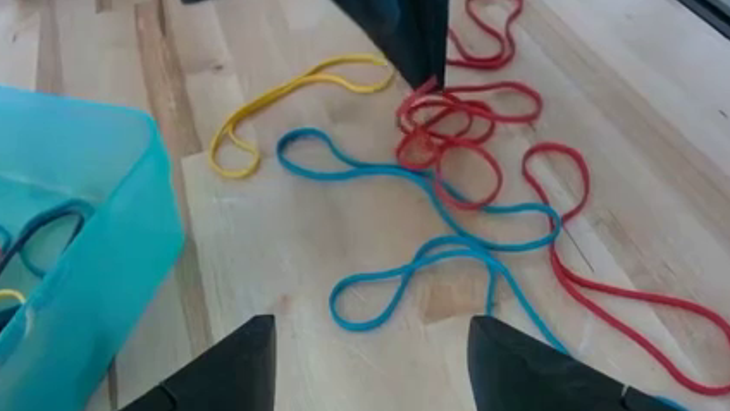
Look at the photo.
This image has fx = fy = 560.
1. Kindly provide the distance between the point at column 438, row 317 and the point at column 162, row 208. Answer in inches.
Going straight from the point at column 438, row 317 to the point at column 162, row 208 covers 5.0in.
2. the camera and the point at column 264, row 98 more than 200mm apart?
Yes.
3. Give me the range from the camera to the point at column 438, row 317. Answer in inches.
The depth of the point at column 438, row 317 is 9.3in.
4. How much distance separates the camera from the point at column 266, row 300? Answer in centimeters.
The z-distance from the camera to the point at column 266, row 300 is 24.6cm.
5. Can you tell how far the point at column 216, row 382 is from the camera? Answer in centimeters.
The estimated depth of the point at column 216, row 382 from the camera is 7.3cm.
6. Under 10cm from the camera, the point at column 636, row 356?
No.
